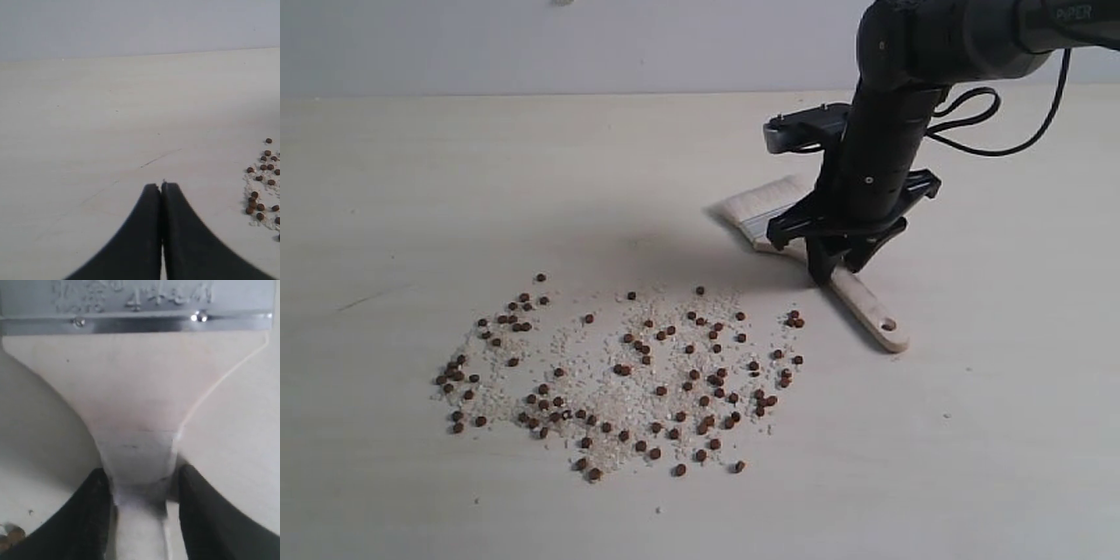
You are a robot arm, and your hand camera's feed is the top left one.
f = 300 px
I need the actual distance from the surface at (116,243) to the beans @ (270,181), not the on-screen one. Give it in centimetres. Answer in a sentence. It comes to 31.0 cm.
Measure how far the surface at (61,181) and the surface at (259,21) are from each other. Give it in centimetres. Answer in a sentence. It's about 52.0 cm.
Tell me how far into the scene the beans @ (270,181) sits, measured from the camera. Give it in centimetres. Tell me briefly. Looks like 34.4 cm.
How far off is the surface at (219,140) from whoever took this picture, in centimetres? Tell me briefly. Approximately 41.5 cm.
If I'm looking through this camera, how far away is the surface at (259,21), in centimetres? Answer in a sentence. It's about 61.8 cm away.
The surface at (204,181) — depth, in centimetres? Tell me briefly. Depth: 35.6 cm.
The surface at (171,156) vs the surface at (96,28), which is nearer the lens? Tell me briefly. The surface at (171,156), I think.
